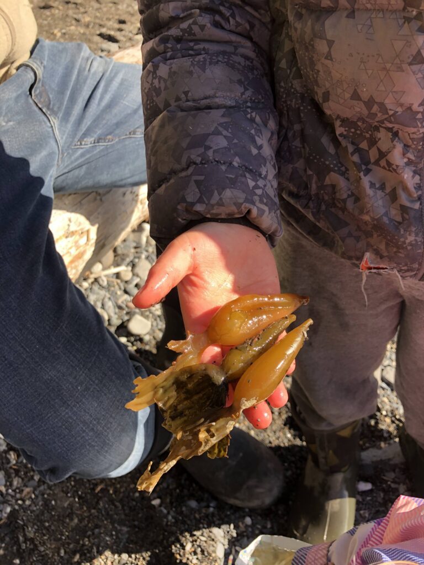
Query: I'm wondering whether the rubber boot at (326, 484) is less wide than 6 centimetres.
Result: nope
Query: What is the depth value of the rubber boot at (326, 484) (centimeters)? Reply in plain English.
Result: 118.0 centimetres or so.
